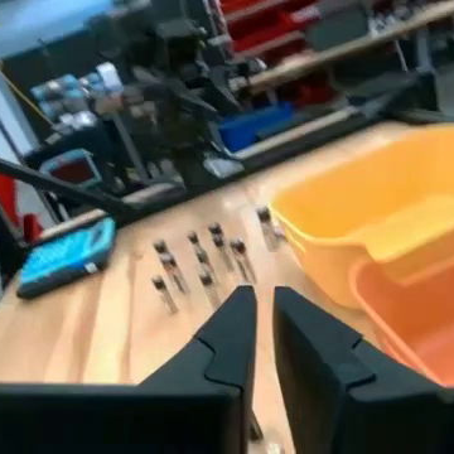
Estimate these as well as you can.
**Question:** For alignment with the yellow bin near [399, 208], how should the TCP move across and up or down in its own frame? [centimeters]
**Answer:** To center the yellow bin near [399, 208] on the tool axis, the gripper moves 17.2 centimeters to the right and 7.6 centimeters down.

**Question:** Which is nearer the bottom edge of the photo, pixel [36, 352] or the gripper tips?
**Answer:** Pixel [36, 352] is nearer the bottom of the photo than the gripper tips.

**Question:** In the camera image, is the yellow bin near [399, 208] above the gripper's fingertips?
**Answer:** Yes.

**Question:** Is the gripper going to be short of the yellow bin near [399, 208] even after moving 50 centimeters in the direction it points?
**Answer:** No

